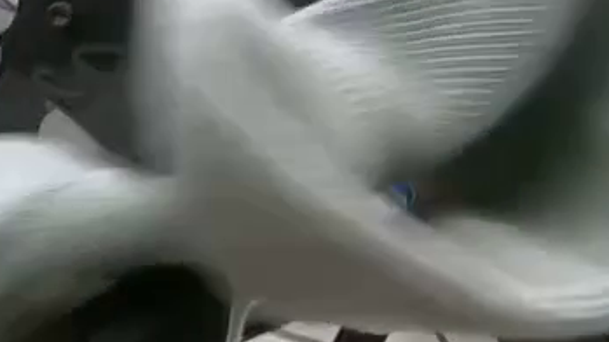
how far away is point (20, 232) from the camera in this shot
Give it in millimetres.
62 mm
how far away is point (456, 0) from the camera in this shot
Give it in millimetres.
66 mm
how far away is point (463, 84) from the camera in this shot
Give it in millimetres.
68 mm
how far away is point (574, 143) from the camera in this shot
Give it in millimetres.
73 mm
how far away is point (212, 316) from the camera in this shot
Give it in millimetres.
88 mm
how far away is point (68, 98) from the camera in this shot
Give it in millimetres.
116 mm
